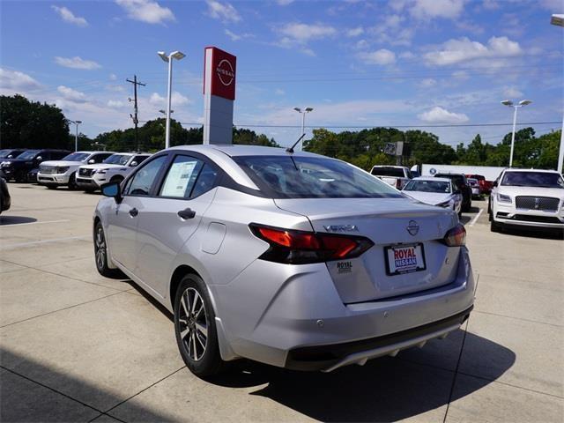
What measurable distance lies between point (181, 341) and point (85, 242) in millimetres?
5184

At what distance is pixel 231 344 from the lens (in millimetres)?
2658

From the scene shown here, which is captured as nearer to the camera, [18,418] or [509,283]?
[18,418]

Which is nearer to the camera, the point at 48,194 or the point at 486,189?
the point at 48,194

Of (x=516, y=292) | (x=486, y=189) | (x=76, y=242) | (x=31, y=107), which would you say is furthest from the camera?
(x=31, y=107)

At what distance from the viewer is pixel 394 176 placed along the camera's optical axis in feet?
63.2

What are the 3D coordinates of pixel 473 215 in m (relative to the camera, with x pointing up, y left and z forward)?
(-0.16, -7.52, 17.31)

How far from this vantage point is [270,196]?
280 centimetres

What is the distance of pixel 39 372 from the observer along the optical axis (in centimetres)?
309

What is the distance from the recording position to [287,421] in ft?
8.57

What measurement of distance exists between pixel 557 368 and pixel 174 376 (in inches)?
118

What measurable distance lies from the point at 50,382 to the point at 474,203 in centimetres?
2709

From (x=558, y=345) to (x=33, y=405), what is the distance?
423cm

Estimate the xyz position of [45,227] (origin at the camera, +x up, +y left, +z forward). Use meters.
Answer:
(-0.33, 4.85, 9.05)

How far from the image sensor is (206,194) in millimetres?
3184

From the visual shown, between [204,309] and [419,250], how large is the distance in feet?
4.78

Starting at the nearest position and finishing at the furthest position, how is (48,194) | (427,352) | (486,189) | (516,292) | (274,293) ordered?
1. (274,293)
2. (427,352)
3. (516,292)
4. (48,194)
5. (486,189)

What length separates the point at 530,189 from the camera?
11578 millimetres

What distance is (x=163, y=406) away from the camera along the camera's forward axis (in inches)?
107

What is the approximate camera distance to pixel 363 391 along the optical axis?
3.02 metres

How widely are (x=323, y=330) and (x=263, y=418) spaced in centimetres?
74

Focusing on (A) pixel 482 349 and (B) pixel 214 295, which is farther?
(A) pixel 482 349

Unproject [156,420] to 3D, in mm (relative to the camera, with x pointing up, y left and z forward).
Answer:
(-1223, 734, 2576)
